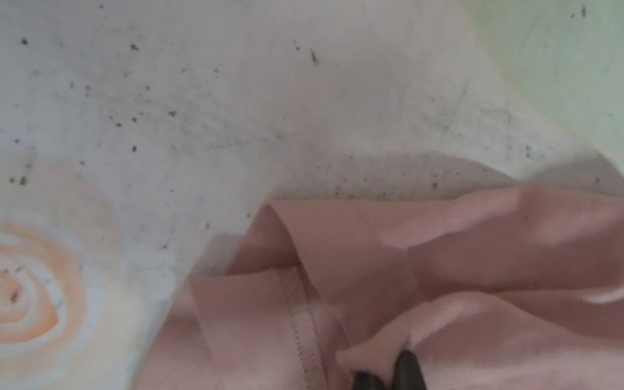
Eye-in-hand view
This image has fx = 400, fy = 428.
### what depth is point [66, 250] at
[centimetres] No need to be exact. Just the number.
12

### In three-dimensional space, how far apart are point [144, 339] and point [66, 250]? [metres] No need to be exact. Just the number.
0.03

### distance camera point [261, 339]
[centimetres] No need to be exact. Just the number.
12

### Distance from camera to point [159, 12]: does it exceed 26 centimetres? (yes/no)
no

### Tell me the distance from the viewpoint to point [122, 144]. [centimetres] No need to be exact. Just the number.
11

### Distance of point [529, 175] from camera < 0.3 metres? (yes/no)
yes

